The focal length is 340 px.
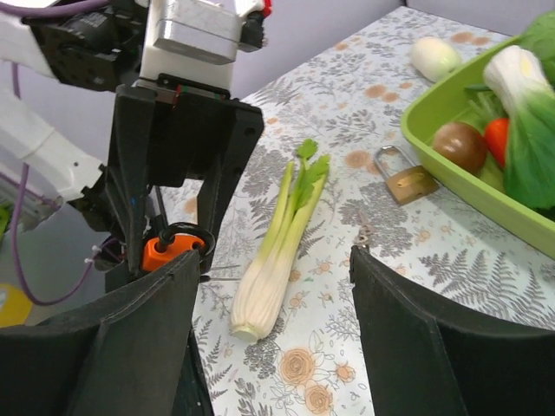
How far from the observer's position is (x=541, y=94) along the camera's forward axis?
35.6 centimetres

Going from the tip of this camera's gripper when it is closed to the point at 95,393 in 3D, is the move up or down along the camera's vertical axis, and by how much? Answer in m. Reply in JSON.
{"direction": "down", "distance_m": 0.017}

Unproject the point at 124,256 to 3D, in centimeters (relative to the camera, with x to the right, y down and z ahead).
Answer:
(-27.6, 8.0, 61.0)

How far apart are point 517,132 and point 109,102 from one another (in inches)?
29.98

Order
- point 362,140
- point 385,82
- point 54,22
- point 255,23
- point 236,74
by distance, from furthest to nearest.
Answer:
1. point 236,74
2. point 385,82
3. point 362,140
4. point 54,22
5. point 255,23

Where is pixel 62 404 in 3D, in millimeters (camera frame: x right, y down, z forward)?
(-38, 34, 60)

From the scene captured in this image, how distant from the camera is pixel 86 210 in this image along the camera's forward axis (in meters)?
0.52

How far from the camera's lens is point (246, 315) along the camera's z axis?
39.0cm

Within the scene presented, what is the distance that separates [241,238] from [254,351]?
0.586 ft

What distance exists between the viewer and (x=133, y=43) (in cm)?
28.3

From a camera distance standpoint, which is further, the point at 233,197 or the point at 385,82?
the point at 385,82

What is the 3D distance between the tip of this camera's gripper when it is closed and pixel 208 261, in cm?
11.8

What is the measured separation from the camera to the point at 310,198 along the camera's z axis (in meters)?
0.51

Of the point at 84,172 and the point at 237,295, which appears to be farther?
the point at 84,172

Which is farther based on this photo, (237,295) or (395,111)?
(395,111)

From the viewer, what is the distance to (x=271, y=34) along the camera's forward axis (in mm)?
793

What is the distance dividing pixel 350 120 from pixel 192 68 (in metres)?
0.45

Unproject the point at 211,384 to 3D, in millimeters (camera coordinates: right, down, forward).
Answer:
(-79, 206, 403)

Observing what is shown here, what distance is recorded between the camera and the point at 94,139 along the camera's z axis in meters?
0.79

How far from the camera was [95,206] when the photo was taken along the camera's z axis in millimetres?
515

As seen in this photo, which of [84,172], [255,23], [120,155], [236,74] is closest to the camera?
[255,23]

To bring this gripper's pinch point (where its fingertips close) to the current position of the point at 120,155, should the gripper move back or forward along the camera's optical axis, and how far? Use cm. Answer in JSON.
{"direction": "forward", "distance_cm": 6.7}

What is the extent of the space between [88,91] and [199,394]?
656 mm

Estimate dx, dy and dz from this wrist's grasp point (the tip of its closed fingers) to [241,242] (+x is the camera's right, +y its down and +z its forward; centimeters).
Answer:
(-5.5, 2.8, 37.9)

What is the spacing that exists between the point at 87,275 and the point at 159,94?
0.52 meters

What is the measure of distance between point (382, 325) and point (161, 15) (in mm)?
181

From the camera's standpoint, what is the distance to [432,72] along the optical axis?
0.57 m
